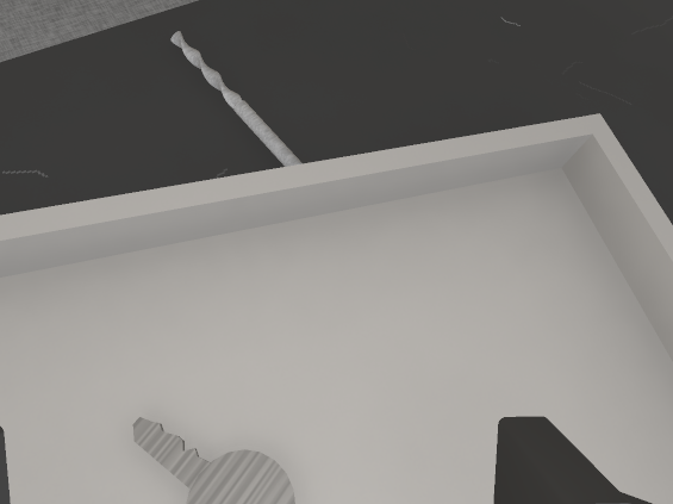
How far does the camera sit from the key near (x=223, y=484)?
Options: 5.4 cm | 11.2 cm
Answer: 11.2 cm
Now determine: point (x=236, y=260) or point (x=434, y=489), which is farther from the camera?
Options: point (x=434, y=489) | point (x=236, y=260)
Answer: point (x=236, y=260)
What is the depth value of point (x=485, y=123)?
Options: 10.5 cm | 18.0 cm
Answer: 18.0 cm
